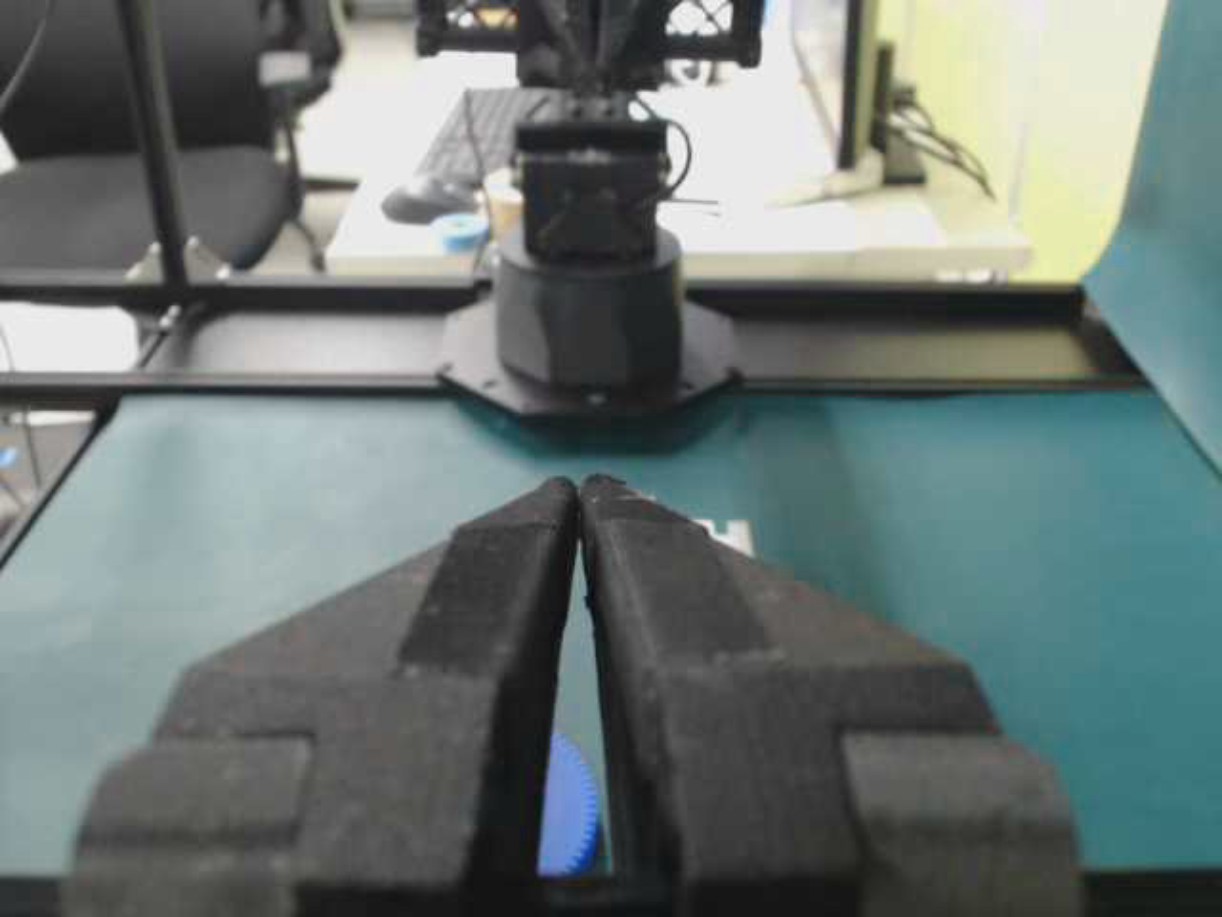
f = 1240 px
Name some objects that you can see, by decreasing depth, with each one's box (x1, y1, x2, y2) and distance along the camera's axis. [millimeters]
- black office chair: [0, 0, 302, 269]; 1674 mm
- black computer monitor: [792, 0, 878, 170]; 1066 mm
- black computer mouse: [382, 174, 477, 225]; 1037 mm
- blue tape roll: [432, 214, 489, 254]; 986 mm

